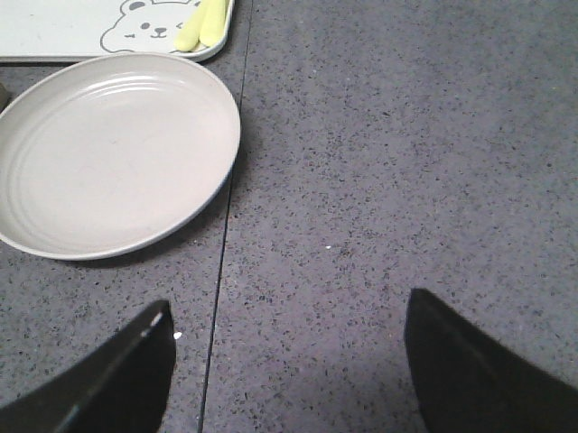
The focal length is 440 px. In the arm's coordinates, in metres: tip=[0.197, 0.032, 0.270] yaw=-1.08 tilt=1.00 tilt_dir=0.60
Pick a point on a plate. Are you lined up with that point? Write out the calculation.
Plate: at (119, 146)
Spot straight below the gripper: (344, 429)
Gap right in the image ≈ -0.159 m
Gap up in the image ≈ 0.215 m
Image right, in the arm's axes = (cos(yaw), sin(yaw)) = (cos(-1.08), sin(-1.08)) = (0.471, -0.882)
Image up, in the arm's axes = (-sin(yaw), cos(yaw)) = (0.882, 0.471)
Move = gap right × image right + gap up × image up = -0.159 × (0.471, -0.882) + 0.215 × (0.882, 0.471) = (0.115, 0.242) m
New position = tip + move = (0.197, 0.032) + (0.115, 0.242) = (0.312, 0.274) m
Length of the move = √(0.115² + 0.242²) = 0.268 m
Lined up (within 0.02 m)? 0.268 ≥ 0.02, so no
